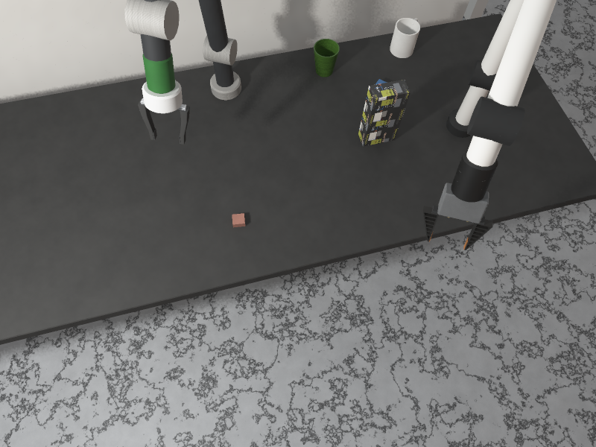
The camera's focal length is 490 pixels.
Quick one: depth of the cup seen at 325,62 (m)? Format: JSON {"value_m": 1.34}
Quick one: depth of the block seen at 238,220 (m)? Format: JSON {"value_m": 1.17}
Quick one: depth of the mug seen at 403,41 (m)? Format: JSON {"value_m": 1.39}
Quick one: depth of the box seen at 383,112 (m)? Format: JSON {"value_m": 1.18}
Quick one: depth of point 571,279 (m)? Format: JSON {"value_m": 1.91}
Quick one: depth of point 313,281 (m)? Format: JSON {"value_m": 1.88}
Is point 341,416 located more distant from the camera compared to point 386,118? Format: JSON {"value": true}
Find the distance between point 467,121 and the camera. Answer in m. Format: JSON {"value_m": 1.28}
